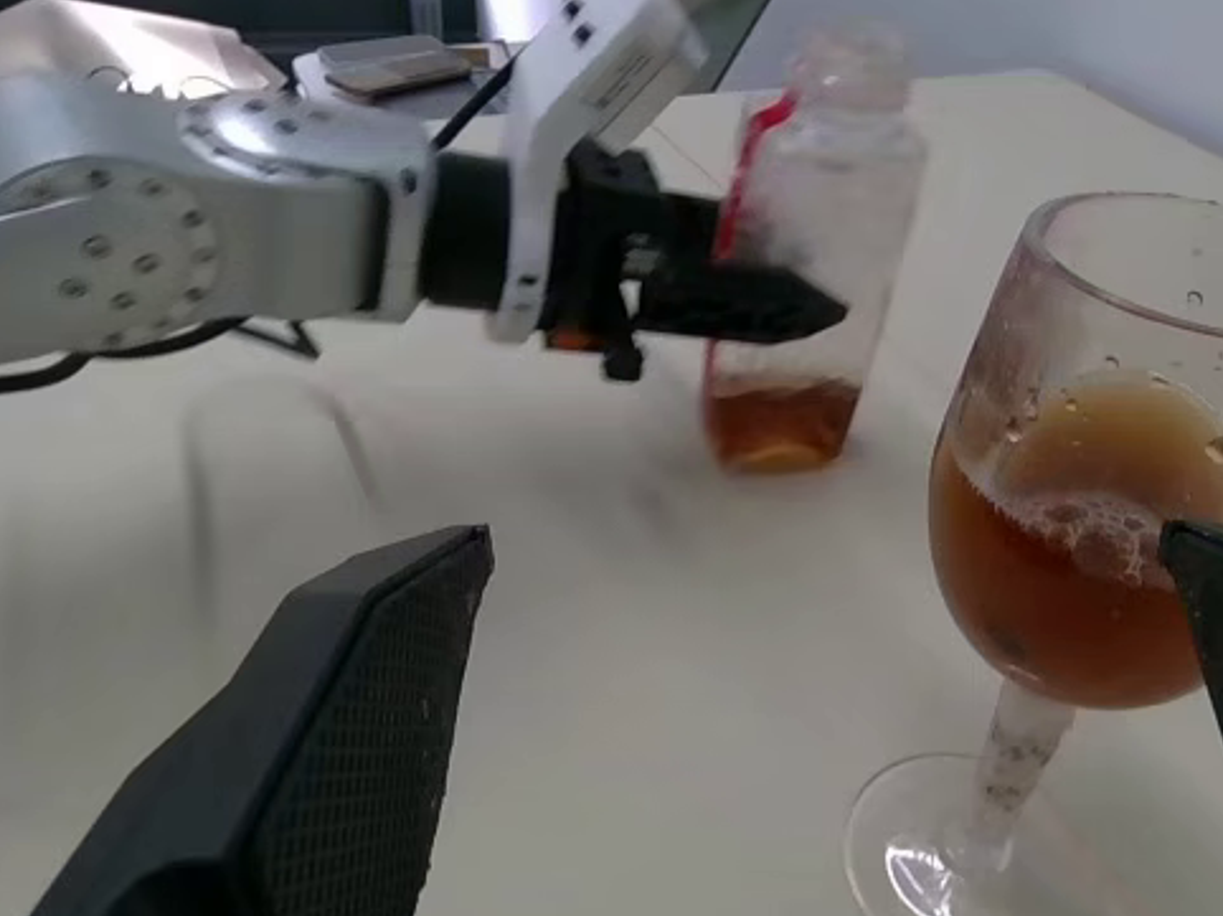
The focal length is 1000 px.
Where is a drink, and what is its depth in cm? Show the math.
Location: (767, 430)
Edge pixels: (707, 420), (846, 430)
Size in the image = √((846 - 707)² + (430 - 420)²) = 139 px
Actual size ≈ 5.4 cm
Depth = focal length · actual size / size in the image = 1000 · 5.4 / 139 = 38.8 cm
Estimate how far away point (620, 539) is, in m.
0.34
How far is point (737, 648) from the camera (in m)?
0.31
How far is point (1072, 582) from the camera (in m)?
0.17
